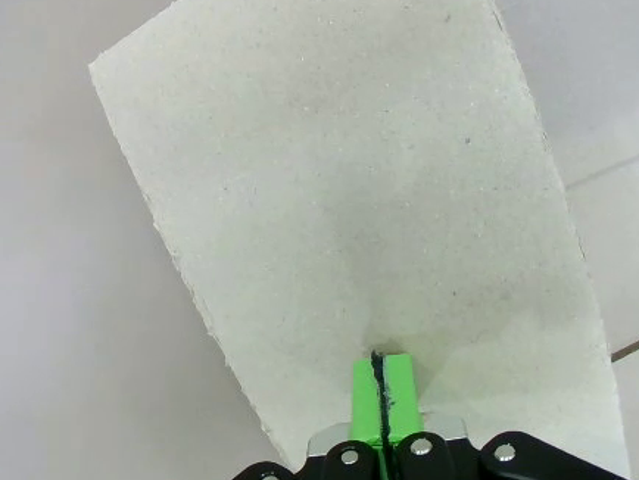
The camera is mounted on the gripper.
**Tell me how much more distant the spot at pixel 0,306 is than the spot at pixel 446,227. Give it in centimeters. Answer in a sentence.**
Along the optical axis, the spot at pixel 0,306 is offset behind the spot at pixel 446,227 by 15.0 centimeters.

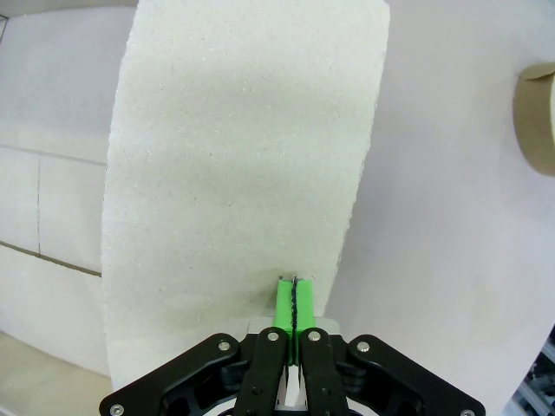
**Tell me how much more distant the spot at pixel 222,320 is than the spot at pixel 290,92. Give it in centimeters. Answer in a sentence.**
Along the optical axis, the spot at pixel 222,320 is offset behind the spot at pixel 290,92 by 2.7 centimeters.

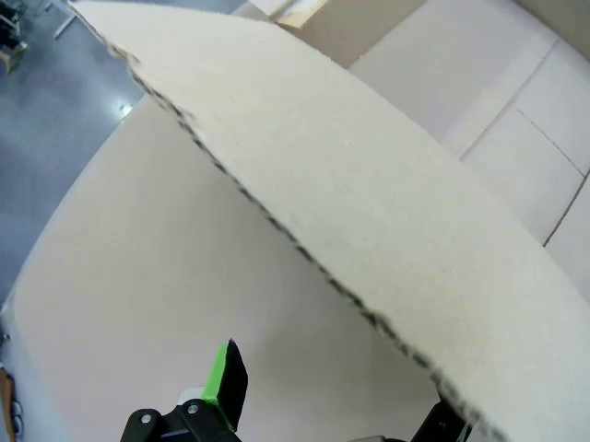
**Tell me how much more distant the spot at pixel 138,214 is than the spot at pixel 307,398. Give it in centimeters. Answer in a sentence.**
Along the optical axis, the spot at pixel 138,214 is offset behind the spot at pixel 307,398 by 6.0 centimeters.

